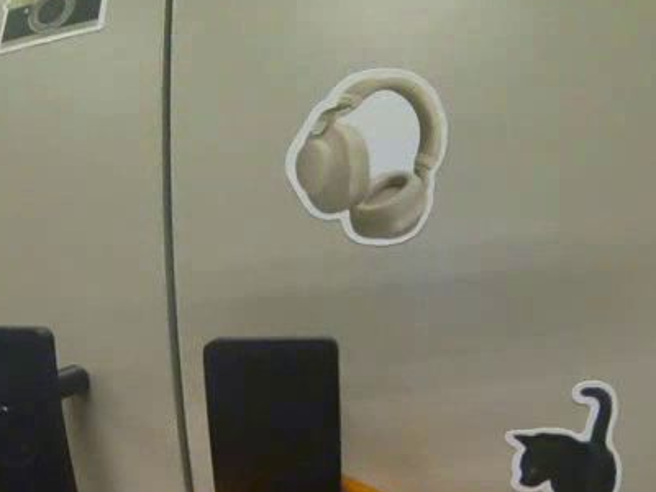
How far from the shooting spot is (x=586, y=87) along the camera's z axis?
0.461 feet

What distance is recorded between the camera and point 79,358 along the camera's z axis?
156 millimetres

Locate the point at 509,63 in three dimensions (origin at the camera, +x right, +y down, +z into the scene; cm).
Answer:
(5.6, -6.3, 14.4)

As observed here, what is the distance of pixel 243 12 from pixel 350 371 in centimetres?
13.2

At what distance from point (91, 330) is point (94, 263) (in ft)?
0.08

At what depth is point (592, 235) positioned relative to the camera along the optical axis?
0.453ft

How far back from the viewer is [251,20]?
0.506ft

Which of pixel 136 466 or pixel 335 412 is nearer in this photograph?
pixel 335 412

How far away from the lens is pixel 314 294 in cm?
14.7

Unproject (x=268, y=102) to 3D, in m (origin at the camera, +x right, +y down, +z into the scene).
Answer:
(-0.017, -0.049, 0.152)

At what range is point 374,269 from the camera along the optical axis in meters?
0.15

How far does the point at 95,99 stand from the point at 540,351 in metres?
0.17

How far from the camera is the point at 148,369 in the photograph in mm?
154

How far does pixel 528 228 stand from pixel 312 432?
8.6 cm

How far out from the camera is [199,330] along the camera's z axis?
15.1 centimetres

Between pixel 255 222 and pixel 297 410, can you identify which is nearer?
pixel 297 410

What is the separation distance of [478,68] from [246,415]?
0.412 ft

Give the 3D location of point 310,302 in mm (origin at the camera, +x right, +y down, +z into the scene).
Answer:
(-5, 18, 147)

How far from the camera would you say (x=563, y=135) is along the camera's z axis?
0.14 meters

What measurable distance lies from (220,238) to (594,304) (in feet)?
0.37

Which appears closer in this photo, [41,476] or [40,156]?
[41,476]
